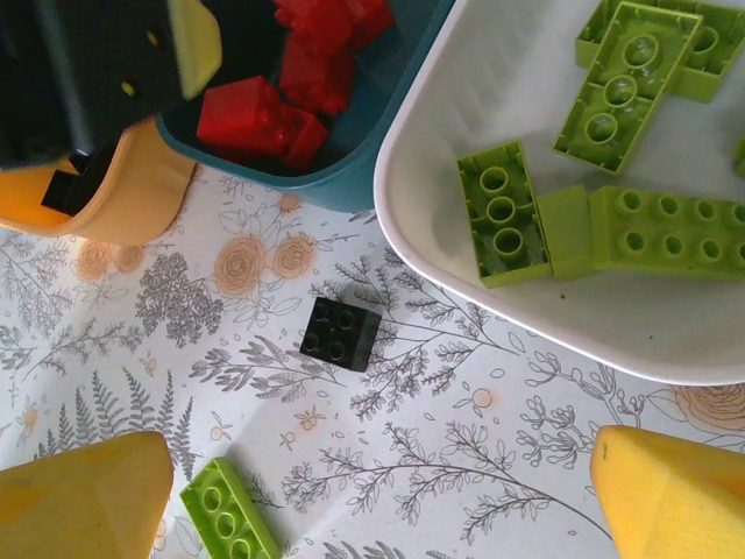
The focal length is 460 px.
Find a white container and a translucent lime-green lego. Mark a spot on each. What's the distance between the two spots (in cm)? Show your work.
White container: at (501, 80), depth ≈ 23.9 cm
Translucent lime-green lego: at (234, 532), depth ≈ 23.7 cm
Gap across the image ≈ 27.7 cm
Depth gap = 23.9 - 23.7 = 0.2 cm
Total distance = √(gap across the image² + depth gap²) = √(27.7² + 0.2²) = 27.7 cm
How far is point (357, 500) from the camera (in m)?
0.228
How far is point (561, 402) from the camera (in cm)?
20.2
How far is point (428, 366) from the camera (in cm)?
23.0
